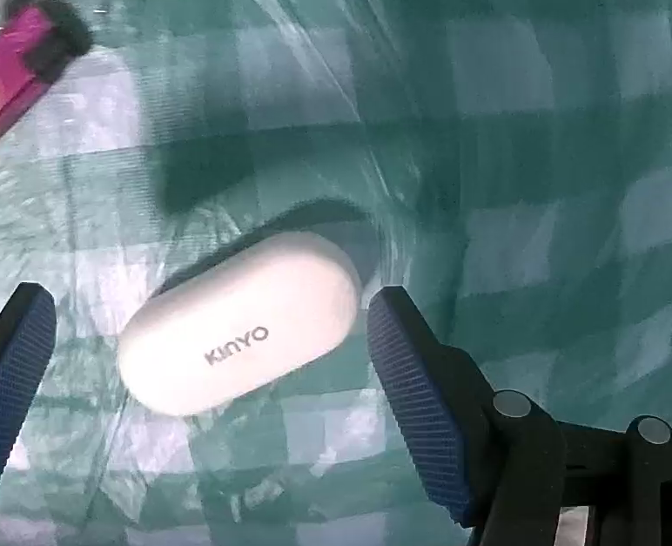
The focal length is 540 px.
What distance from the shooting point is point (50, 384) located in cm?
17.0

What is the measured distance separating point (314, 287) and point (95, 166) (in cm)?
7.6

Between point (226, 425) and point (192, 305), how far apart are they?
0.202 ft

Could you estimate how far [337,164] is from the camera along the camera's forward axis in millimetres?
162

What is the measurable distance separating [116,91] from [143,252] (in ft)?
0.167

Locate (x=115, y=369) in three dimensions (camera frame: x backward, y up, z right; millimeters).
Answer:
(-172, -35, -73)

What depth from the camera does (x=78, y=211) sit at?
0.502 ft

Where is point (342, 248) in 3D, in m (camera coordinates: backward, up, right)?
(-0.170, 0.008, 0.002)

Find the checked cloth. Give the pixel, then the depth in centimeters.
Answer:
(495, 30), 15.7 centimeters

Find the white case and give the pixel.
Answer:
[240,321]

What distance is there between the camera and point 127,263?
161mm

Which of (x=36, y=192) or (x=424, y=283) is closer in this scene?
(x=36, y=192)

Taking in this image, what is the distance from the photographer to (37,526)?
19.0 centimetres

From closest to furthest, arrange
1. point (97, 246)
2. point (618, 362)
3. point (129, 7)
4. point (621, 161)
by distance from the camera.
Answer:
point (129, 7) < point (97, 246) < point (621, 161) < point (618, 362)

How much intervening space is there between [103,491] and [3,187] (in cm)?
12.4

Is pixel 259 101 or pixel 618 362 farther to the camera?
pixel 618 362

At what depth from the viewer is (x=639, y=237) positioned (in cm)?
19.0

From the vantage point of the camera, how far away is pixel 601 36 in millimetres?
164

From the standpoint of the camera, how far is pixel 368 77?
15.5cm
